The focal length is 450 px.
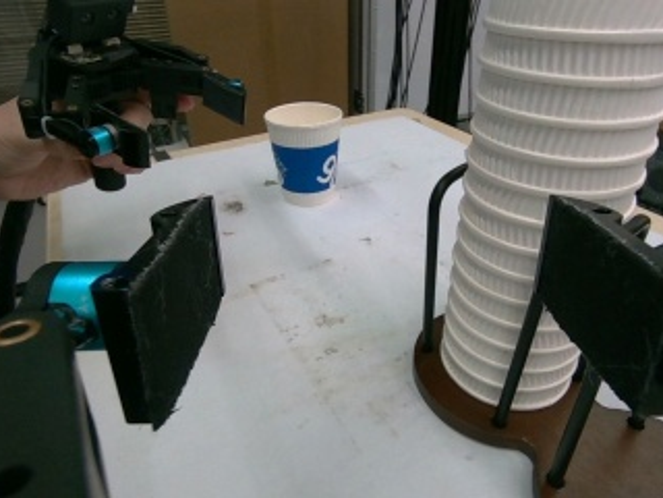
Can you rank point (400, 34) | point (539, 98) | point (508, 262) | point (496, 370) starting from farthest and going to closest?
point (400, 34) → point (496, 370) → point (508, 262) → point (539, 98)

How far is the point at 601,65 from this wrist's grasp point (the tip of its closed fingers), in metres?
0.116

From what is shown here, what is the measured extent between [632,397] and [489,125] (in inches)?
5.51

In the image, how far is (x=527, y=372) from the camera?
231 mm

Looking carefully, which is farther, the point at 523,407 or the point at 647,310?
the point at 523,407

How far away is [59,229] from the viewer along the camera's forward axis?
18.19 inches

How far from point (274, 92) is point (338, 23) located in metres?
0.401

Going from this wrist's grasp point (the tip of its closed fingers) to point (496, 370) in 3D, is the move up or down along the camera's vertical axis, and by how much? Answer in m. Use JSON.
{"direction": "down", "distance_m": 0.056}

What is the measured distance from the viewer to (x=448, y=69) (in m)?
1.477

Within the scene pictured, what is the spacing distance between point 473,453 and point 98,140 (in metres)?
0.262

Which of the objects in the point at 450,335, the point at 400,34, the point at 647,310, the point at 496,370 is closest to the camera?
the point at 647,310

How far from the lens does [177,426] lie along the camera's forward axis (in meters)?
0.261

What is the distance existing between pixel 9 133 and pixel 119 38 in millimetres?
95

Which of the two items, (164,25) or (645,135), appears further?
(164,25)

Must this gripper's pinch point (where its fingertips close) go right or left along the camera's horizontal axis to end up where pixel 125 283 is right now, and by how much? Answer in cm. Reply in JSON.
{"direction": "left", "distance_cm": 4.4}

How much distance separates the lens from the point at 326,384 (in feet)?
0.928

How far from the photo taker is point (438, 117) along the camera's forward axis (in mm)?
1566

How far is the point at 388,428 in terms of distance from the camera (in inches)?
10.04

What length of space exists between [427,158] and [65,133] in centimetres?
44.1

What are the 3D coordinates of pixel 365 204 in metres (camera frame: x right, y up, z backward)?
(0.037, 0.048, -0.484)

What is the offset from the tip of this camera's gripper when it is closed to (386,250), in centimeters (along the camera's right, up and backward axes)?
(3.8, 0.7, -29.6)

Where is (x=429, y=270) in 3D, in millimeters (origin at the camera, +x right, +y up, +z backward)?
(57, -13, -256)

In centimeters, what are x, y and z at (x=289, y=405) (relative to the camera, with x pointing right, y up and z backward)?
(-2.5, -9.4, -27.1)

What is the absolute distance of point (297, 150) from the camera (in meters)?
0.443

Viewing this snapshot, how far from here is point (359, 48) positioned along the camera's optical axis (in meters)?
2.041

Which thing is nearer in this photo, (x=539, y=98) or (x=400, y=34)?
(x=539, y=98)

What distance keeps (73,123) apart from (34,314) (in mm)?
218
